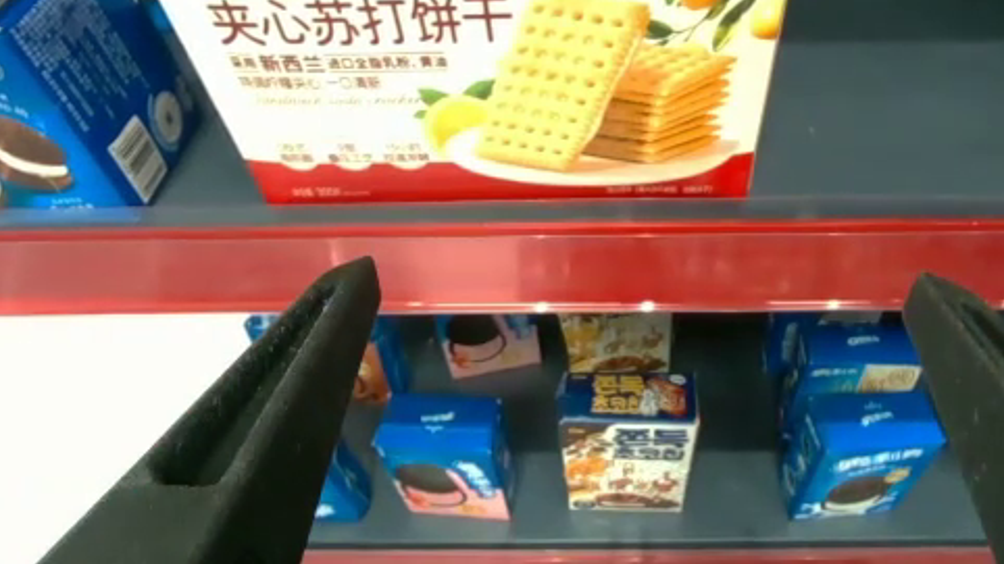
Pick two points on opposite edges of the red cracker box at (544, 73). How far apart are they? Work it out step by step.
Physical span ≈ 20.2 cm
Endpoints: (201, 73), (769, 73)
Apparent span = 769 - 201 = 568 px
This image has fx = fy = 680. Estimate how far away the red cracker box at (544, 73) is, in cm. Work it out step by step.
Depth = focal length * physical span / apparent span = 680 * 20.2 / 568 = 24.2 cm
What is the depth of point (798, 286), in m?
0.298
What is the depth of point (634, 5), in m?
0.221
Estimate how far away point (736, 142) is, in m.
0.265
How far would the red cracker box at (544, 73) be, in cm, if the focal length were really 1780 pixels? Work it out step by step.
Depth = focal length * physical span / apparent span = 1780 * 20.2 / 568 = 63.3 cm
